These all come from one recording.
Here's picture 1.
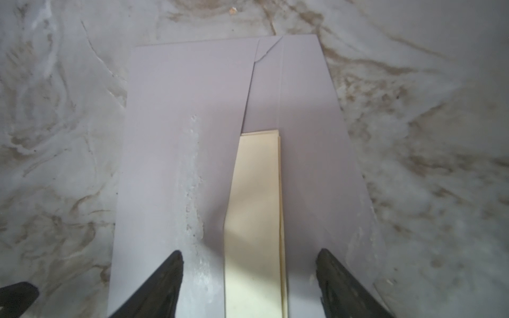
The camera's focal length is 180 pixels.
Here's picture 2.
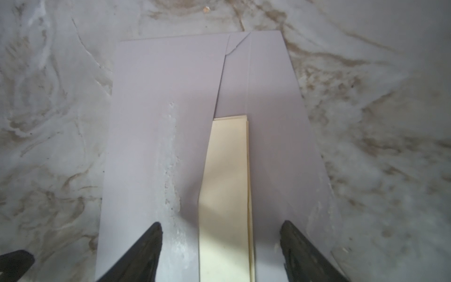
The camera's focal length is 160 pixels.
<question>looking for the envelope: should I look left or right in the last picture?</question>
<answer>left</answer>
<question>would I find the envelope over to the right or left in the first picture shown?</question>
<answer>left</answer>
